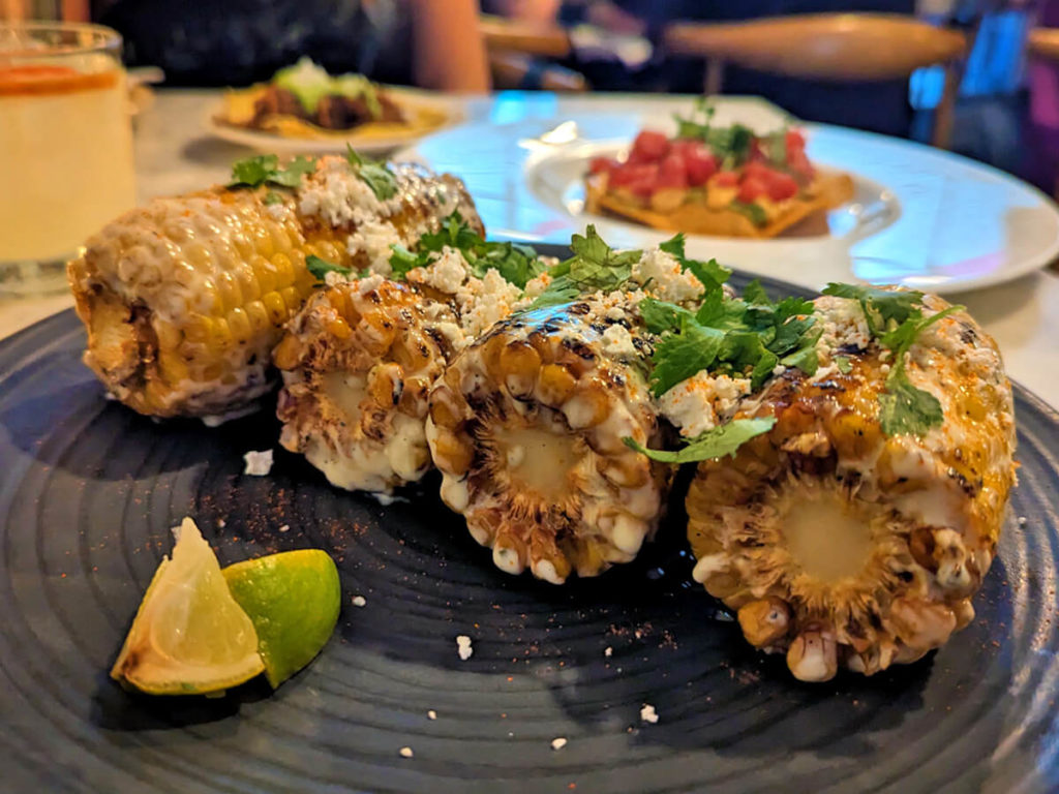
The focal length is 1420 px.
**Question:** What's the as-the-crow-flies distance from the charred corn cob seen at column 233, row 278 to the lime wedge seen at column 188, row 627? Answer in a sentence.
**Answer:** They're about 10.2 cm apart.

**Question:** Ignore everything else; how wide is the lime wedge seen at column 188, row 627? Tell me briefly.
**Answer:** Close to 2.5 cm.

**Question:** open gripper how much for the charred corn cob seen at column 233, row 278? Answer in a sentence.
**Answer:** I'd estimate 5.3 cm.

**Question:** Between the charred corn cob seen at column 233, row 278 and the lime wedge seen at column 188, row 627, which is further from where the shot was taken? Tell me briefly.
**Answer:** The charred corn cob, by depth.

